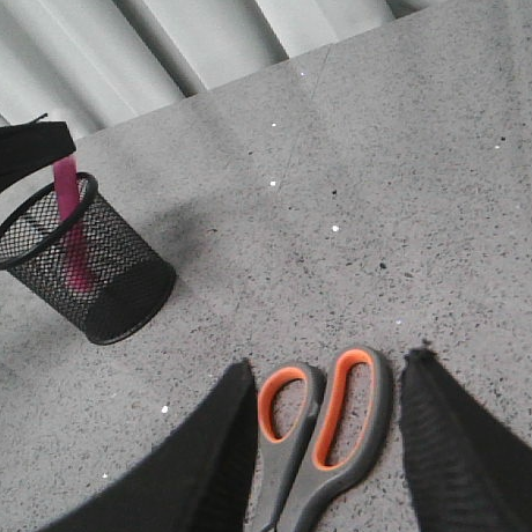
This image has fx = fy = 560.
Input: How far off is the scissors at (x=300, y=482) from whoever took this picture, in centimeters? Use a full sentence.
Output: Looking through the camera, the scissors at (x=300, y=482) are about 26.5 cm away.
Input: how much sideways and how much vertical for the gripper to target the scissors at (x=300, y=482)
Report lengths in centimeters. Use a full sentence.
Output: In the plane at right angles to the fingers, the tool must move to align with the scissors at (x=300, y=482) by 1.4 cm left and 12.5 cm down.
